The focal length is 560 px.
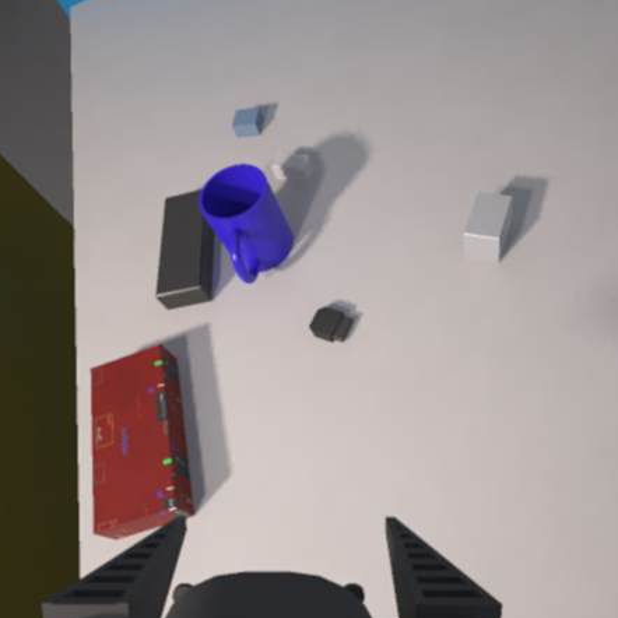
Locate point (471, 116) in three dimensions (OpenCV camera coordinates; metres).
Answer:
(0.169, -0.199, 0.589)

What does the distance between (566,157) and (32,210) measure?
3.479 ft

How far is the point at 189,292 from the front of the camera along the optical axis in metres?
0.54

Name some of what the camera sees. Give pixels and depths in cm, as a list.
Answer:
- mug (252, 227): 50.6 cm
- plug (330, 325): 49.5 cm
- block (488, 227): 47.2 cm
- box (139, 445): 46.0 cm

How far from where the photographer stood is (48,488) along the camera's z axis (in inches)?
35.95

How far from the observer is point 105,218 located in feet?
2.18

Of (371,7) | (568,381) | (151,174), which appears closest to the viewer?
(568,381)

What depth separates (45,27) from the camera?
2.34 metres

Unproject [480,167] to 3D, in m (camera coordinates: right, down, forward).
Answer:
(0.168, -0.138, 0.553)

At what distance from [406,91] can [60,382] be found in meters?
0.81

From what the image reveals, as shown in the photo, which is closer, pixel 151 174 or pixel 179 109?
pixel 151 174

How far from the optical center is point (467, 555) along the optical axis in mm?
383

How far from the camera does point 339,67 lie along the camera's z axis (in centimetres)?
68.6

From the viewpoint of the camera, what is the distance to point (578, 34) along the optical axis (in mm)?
607

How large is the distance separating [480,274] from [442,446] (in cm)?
15.9

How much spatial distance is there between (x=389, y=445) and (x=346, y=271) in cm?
17.4

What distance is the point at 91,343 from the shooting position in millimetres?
574
